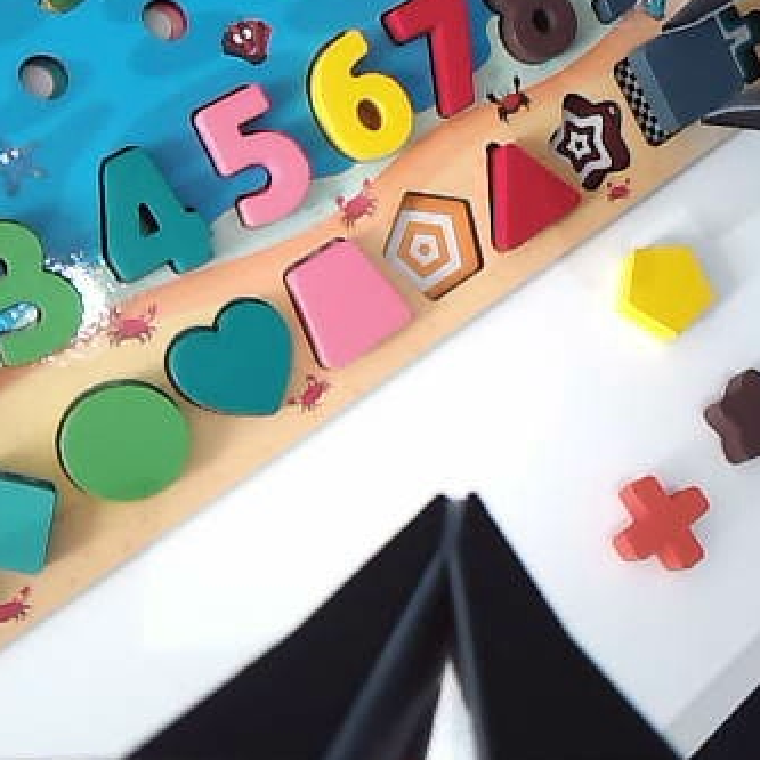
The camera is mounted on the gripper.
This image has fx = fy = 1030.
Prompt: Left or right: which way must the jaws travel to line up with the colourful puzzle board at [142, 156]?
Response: Left

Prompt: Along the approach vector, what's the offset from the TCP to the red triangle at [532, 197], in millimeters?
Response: Approximately 233 millimeters

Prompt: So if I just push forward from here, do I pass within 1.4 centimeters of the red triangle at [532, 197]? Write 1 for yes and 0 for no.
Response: 0

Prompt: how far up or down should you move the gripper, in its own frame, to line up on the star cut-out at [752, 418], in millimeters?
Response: Down 103 millimeters

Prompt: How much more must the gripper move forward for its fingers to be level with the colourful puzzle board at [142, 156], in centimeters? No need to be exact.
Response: Approximately 18 centimeters

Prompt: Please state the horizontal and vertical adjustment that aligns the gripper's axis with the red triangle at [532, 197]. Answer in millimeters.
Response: Right 4 millimeters, down 27 millimeters

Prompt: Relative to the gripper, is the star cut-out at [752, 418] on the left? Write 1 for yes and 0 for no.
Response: 0

